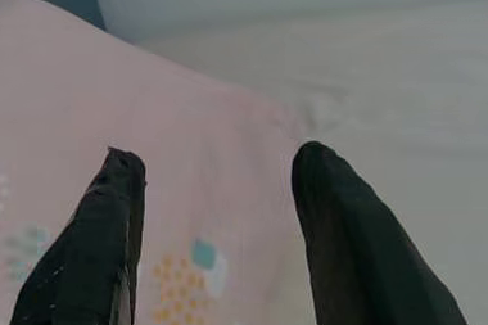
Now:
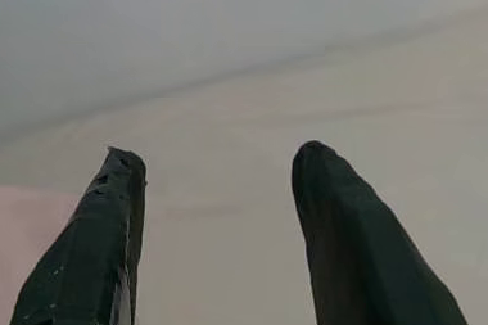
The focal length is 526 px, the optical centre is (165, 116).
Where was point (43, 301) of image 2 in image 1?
on the gripper
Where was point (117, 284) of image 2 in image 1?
on the gripper
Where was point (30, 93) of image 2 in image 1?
out of view
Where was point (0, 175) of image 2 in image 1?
[189, 64]
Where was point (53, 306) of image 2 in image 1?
on the gripper
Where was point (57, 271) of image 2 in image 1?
on the gripper
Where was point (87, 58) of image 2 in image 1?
out of view
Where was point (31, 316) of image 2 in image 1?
on the gripper
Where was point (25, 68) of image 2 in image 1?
out of view
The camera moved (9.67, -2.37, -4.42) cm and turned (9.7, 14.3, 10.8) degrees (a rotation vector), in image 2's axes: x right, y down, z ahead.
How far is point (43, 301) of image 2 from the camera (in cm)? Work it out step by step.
Same point in image 1: it moves with the camera, so can't triangulate
Estimated depth ≈ 6.6 cm
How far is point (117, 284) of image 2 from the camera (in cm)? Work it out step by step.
Same point in image 1: it moves with the camera, so can't triangulate
Estimated depth ≈ 6.9 cm
